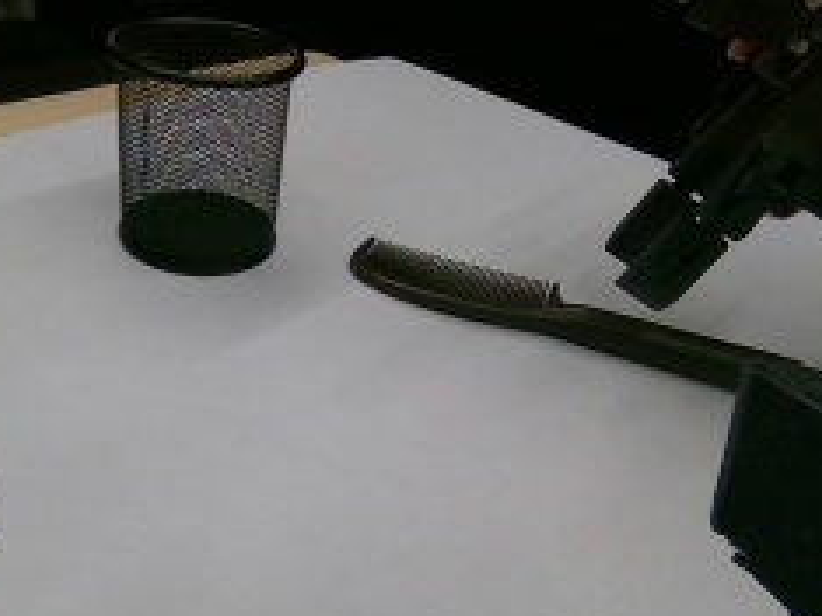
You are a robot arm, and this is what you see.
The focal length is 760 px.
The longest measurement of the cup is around 5.0 inches.
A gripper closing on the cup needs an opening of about 2.9 inches.
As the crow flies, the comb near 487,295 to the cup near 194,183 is 6.1 inches.
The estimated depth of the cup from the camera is 13.7 inches.
